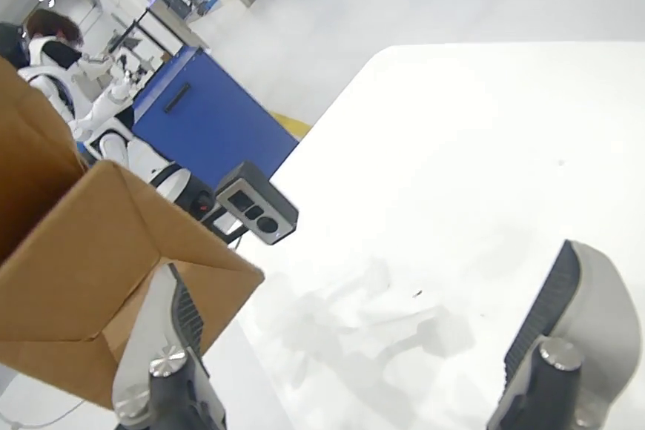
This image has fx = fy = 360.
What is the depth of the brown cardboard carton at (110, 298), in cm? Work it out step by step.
True size ≈ 8.4 cm
Endpoints: (45, 381), (180, 209)
Size in pixels = √((180 - 45)² + (381 - 209)²) = 219 px
Distance from the camera = focal length · true size / size in pixels = 360 · 8.4 / 219 = 13.8 cm
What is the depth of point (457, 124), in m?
0.51
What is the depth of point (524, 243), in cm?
36.1
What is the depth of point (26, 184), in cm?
13.2
